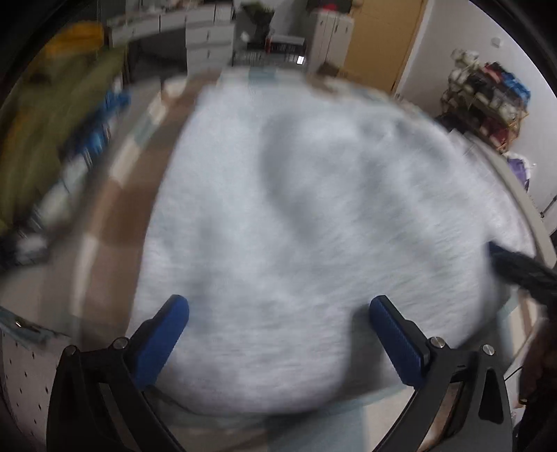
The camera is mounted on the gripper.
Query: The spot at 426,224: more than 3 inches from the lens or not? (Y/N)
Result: Y
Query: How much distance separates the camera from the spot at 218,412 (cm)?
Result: Approximately 8.2 centimeters.
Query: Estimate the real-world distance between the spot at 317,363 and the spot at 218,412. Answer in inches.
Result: roughly 2.4 inches
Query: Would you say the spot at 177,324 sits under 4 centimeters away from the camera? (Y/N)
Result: N
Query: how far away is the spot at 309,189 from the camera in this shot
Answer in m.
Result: Maybe 0.151 meters.
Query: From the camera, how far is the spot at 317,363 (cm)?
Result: Approximately 10.0 centimeters.
